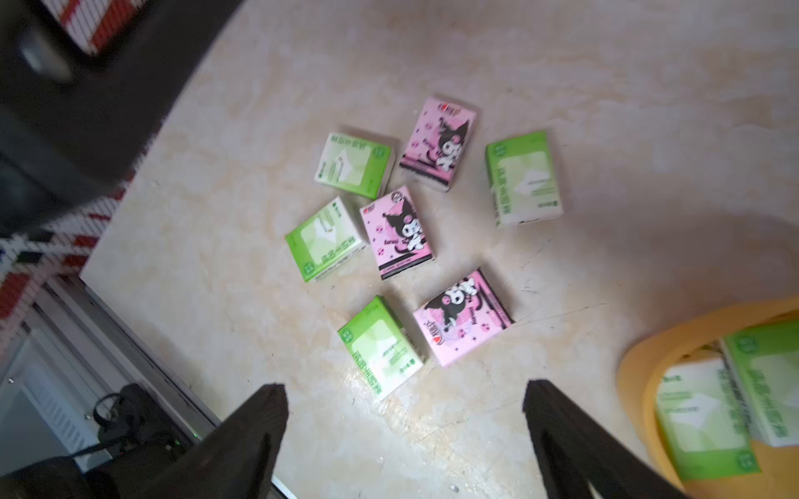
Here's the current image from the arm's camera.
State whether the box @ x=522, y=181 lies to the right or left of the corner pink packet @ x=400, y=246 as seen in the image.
right
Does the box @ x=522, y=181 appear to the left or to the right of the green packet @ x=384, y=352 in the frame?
right
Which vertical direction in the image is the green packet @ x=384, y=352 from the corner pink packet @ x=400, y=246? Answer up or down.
down
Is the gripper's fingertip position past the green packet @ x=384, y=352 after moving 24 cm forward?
yes
